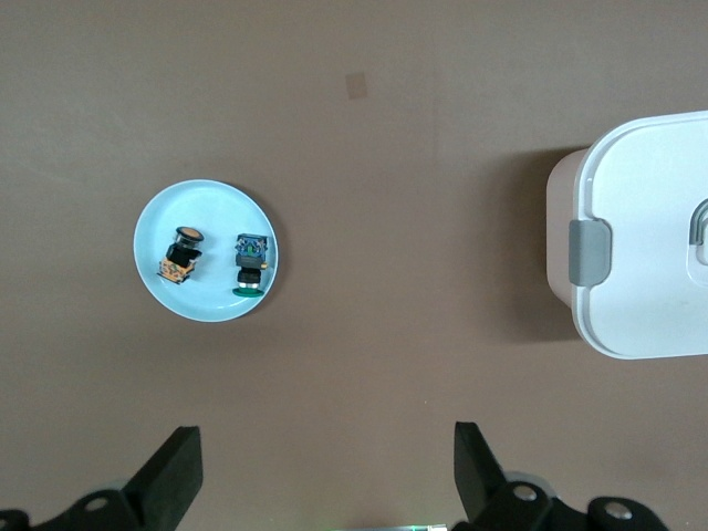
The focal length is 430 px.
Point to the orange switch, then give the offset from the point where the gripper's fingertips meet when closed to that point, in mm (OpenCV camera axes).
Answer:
(181, 253), offset (-208, -82, 368)

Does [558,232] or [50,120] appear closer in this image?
[558,232]

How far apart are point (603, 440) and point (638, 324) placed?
0.29 m

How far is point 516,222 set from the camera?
554 millimetres

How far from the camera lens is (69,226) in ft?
1.82

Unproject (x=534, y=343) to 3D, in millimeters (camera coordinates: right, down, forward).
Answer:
(245, 101, 589)

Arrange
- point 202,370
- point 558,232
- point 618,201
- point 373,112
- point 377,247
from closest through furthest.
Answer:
1. point 618,201
2. point 558,232
3. point 373,112
4. point 377,247
5. point 202,370

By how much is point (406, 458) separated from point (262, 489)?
220 mm

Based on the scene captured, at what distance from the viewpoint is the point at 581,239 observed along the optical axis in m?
0.40

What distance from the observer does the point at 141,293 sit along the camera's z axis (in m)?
0.57

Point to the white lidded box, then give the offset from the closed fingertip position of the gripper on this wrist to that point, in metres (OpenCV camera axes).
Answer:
(647,232), offset (0.281, -0.097, 0.231)

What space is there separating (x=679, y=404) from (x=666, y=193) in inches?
15.17

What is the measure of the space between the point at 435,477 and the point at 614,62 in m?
0.60

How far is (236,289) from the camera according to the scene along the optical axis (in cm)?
55.3

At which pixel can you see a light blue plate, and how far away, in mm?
(211, 205), 548 mm

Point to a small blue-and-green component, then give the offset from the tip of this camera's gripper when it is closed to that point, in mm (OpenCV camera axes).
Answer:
[251, 263], offset (-122, -70, 372)

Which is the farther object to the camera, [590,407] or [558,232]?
[590,407]

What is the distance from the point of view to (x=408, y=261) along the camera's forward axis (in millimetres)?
565

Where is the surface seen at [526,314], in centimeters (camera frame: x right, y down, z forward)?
(22.9, 6.0, 58.0)

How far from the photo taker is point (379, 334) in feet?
1.93

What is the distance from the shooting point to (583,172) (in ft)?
1.30
